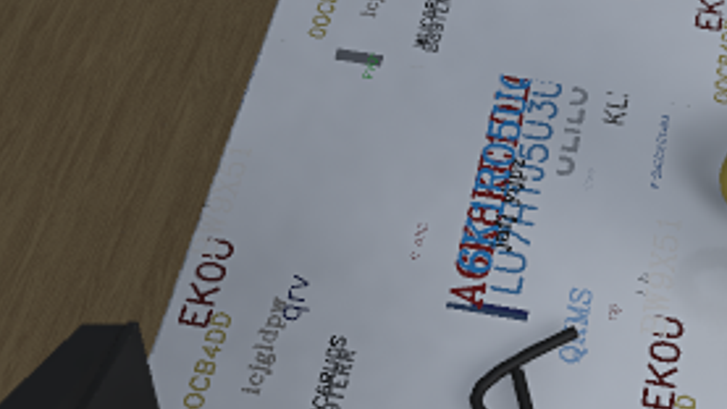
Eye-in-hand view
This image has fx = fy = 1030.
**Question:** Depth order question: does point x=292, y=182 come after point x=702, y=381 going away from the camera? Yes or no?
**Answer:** Yes.

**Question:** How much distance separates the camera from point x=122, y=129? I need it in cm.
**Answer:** 165.6 cm.

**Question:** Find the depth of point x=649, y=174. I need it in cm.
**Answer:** 50.7 cm.

